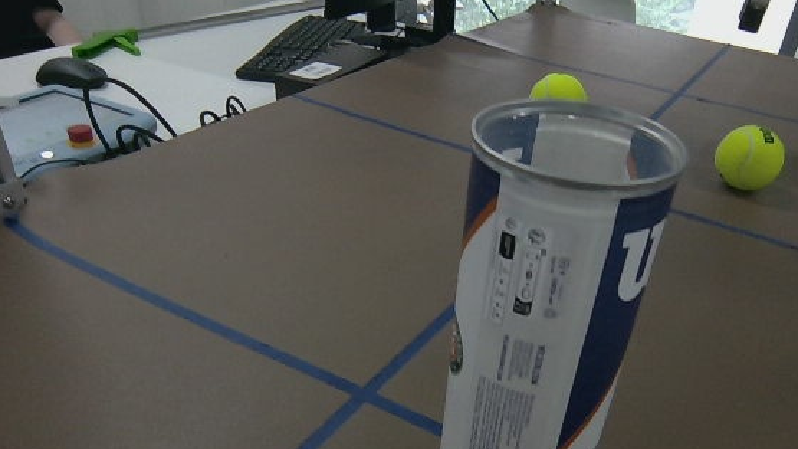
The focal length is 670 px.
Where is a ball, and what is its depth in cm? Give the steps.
Location: (749, 157)
Opposite edges: (733, 131), (767, 183)
Apparent size = √((767 − 733)² + (183 − 131)²) = 62 px
Real size ≈ 6.5 cm
Distance from the camera = focal length × real size / apparent size = 670 × 6.5 / 62 = 70.2 cm
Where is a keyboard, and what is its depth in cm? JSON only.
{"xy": [299, 42], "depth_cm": 134.3}
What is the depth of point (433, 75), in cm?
94.7
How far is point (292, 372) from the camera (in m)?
0.432
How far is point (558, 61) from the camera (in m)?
1.062
